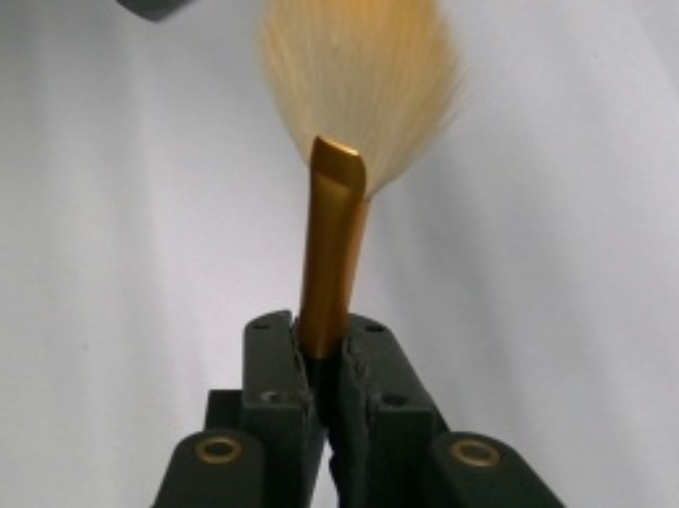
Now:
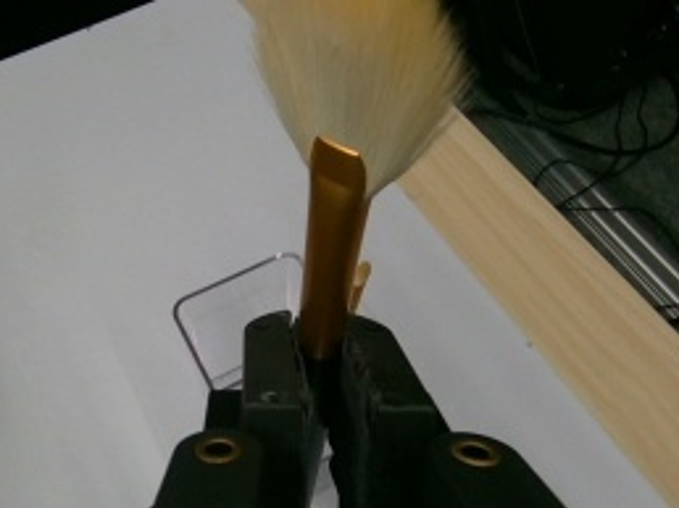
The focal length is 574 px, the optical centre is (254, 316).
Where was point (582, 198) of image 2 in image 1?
out of view
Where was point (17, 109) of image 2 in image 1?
out of view
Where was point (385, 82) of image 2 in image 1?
moved
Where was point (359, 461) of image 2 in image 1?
on the gripper
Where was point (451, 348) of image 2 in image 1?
out of view
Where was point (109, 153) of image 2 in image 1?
out of view
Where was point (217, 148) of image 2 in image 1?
out of view
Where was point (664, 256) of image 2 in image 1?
out of view
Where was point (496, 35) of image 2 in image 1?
out of view
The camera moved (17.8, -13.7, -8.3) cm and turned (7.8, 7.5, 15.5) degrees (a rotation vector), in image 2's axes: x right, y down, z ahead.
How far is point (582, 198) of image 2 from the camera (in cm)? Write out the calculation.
Match in image 1: out of view, so can't triangulate
Estimated depth ≈ 136.2 cm
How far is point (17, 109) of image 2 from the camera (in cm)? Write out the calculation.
Match in image 1: out of view, so can't triangulate
Estimated depth ≈ 43.6 cm
